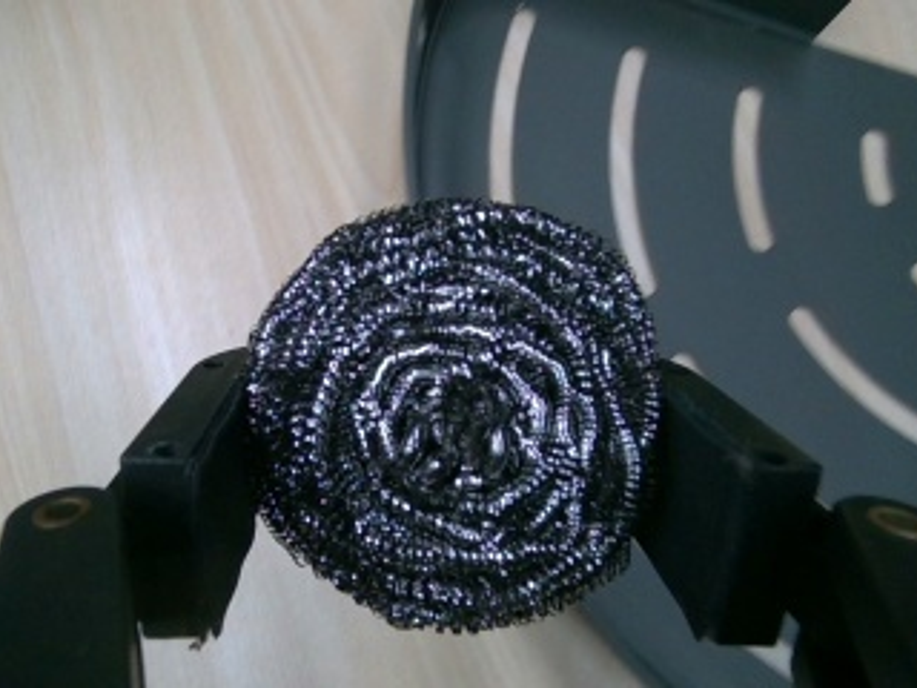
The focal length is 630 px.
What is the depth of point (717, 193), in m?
0.205
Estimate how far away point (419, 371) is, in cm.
6.7
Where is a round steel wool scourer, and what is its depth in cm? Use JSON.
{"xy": [454, 365], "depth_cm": 6.6}
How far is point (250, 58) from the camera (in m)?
0.227
